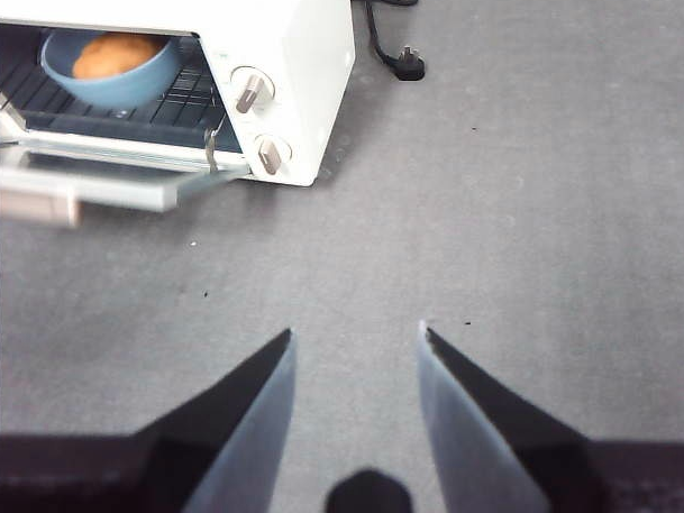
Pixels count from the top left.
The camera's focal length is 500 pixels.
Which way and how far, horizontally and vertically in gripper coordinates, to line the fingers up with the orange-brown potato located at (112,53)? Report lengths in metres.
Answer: left: 0.221 / up: 0.065
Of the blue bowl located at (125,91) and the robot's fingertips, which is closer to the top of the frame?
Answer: The blue bowl located at (125,91)
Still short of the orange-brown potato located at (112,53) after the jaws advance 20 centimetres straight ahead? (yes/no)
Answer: Yes
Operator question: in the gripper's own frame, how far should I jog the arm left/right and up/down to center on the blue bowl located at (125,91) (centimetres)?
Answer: left: 21.3 / up: 3.3
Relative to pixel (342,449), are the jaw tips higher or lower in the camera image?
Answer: Higher
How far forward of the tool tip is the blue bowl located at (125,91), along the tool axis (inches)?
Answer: 14.3
